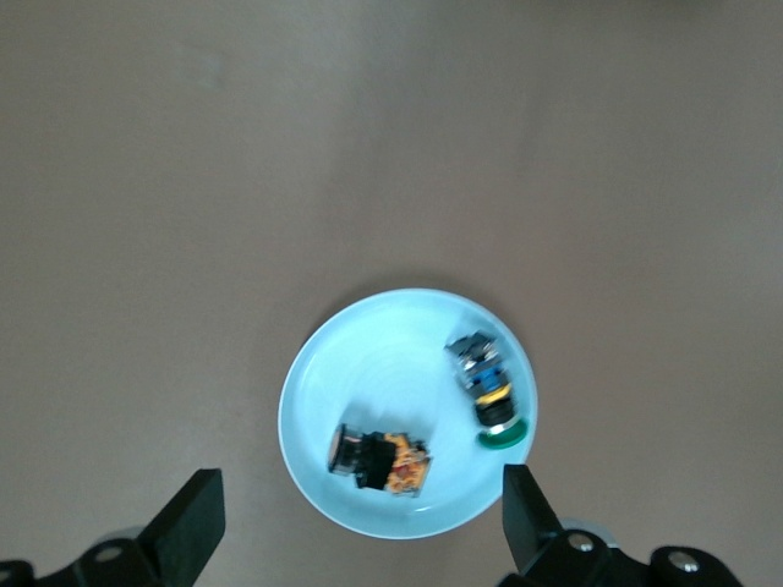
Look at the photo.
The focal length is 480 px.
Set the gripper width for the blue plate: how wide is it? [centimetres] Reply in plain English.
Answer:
The span of the blue plate from edge to edge is 18.2cm.
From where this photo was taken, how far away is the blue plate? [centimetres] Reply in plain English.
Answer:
Along the camera's viewing axis, the blue plate is 34.5cm out.
